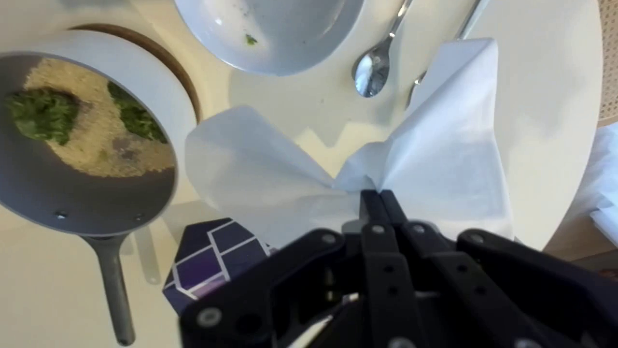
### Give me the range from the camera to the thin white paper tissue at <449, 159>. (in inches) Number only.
6.9

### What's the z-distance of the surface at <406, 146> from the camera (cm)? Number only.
16.9

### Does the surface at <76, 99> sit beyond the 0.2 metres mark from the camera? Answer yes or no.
yes

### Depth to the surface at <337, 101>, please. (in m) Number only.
0.442

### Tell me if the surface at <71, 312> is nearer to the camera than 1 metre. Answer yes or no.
yes

